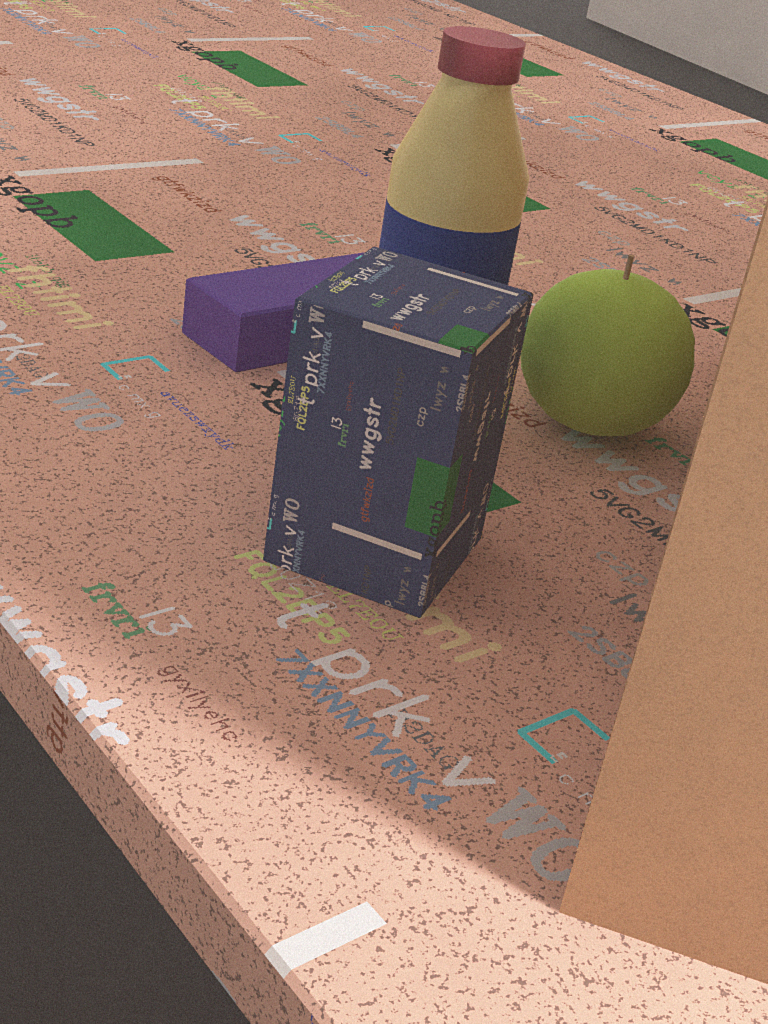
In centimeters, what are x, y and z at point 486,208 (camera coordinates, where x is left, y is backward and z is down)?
(-3.7, -51.0, -11.0)

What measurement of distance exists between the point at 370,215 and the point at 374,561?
39.0 centimetres

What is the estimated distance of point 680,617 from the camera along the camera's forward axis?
30.8 cm

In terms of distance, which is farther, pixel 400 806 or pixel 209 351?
pixel 209 351

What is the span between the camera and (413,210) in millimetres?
514

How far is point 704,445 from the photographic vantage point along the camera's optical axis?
289mm

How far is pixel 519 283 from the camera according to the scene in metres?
0.74

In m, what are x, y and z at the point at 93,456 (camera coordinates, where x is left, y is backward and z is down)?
(0.108, -0.521, -0.021)

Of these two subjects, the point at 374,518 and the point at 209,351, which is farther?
the point at 209,351

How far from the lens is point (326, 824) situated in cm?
37.3

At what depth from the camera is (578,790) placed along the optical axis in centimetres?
39.9

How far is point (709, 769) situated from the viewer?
324 millimetres

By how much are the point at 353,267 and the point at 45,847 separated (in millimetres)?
1075

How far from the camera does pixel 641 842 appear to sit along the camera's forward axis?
0.34 m

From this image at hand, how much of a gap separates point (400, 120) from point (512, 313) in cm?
58.3

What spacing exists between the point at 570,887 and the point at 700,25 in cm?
526.4

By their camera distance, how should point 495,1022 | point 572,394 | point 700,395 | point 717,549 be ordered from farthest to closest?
point 700,395
point 572,394
point 495,1022
point 717,549
